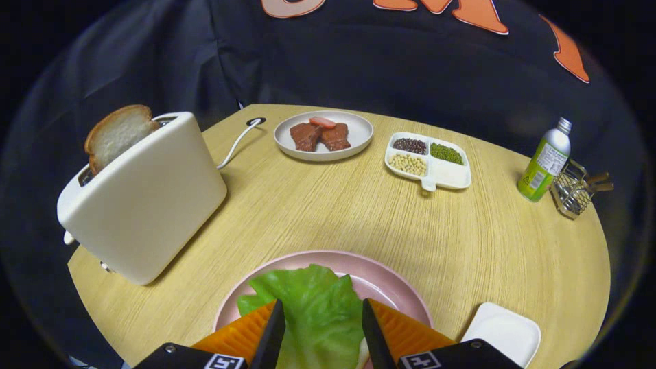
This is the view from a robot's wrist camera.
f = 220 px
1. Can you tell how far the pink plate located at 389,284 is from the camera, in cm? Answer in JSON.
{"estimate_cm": 19.6}
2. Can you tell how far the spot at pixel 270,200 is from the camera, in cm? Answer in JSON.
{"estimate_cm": 34.1}
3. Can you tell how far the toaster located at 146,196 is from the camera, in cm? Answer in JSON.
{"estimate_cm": 18.7}
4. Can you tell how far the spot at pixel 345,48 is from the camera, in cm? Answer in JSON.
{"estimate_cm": 60.0}
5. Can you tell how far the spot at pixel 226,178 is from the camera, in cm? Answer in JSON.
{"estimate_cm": 39.5}
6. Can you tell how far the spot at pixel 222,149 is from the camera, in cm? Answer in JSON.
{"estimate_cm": 49.5}
